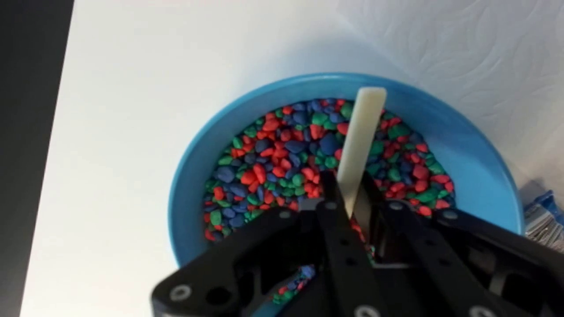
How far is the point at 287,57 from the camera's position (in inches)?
7.87

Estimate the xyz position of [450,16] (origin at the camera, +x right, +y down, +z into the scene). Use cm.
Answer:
(9.1, -7.8, 17.7)

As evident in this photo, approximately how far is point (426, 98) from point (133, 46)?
18.5 cm

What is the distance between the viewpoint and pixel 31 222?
1.032ft

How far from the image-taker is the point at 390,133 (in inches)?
6.94

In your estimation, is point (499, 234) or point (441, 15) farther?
point (441, 15)

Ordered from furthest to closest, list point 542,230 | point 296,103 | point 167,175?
point 167,175 → point 542,230 → point 296,103

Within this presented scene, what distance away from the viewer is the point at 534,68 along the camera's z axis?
179mm

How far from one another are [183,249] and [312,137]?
0.321 feet

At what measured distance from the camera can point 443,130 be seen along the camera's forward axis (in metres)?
0.152

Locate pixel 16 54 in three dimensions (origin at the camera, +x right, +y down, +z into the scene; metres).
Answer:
(-0.214, -0.084, 0.259)

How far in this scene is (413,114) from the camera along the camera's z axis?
15.6 centimetres

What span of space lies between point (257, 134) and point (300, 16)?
2.99 inches

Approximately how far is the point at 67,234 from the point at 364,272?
291 millimetres

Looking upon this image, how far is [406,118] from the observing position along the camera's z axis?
16.5 centimetres

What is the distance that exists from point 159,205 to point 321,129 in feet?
0.500

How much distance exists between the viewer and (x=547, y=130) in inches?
7.42

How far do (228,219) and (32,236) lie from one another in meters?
0.254

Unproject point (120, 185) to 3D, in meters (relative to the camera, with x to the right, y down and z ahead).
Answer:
(-0.129, 0.020, 0.255)

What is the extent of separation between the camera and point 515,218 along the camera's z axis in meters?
0.143

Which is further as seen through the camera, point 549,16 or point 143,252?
point 143,252

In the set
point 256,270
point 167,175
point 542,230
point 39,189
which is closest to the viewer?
point 256,270

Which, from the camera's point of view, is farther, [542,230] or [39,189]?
[39,189]
